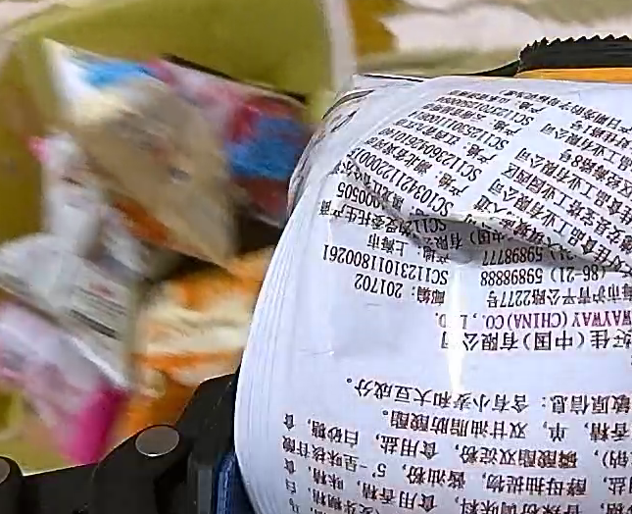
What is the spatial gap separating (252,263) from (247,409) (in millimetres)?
245

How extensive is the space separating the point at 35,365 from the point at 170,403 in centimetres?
8.4

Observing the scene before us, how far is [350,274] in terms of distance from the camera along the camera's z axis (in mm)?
72

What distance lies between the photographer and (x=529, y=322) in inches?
2.42

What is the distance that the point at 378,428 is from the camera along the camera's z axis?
0.215ft

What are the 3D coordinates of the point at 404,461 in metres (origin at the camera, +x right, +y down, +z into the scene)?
(0.009, 0.023, 0.064)

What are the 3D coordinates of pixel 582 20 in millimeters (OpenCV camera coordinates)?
(365, -330, 738)

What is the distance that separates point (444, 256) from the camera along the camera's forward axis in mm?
67

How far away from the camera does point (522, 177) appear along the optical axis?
0.207 feet

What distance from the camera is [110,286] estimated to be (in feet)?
0.993

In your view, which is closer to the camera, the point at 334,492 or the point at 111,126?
the point at 334,492

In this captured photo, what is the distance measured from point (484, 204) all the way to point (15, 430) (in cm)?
36.9

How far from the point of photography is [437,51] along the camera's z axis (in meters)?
0.722

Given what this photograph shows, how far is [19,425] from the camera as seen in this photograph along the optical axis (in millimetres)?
344

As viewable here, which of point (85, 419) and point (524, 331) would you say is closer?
point (524, 331)

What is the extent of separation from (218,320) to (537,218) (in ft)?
0.837

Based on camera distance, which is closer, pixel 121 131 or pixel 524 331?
pixel 524 331

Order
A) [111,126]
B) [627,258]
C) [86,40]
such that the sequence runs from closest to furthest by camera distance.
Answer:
1. [627,258]
2. [111,126]
3. [86,40]

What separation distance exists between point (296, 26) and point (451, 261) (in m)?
0.366

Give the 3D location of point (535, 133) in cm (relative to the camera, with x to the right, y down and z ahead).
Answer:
(2.5, -1.4, 6.5)

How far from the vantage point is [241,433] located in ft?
0.258

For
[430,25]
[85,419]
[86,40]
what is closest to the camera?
[85,419]
